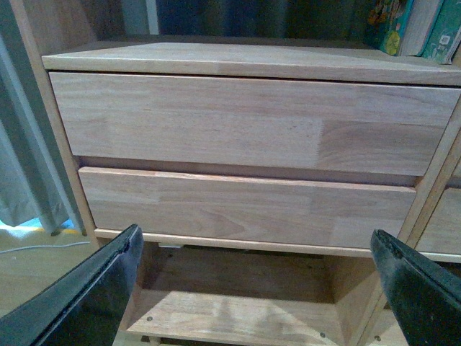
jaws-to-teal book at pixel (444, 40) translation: 28.1 centimetres right, 3.7 centimetres up, 34.9 centimetres forward
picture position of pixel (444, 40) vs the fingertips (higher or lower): higher
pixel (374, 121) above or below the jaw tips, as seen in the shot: above
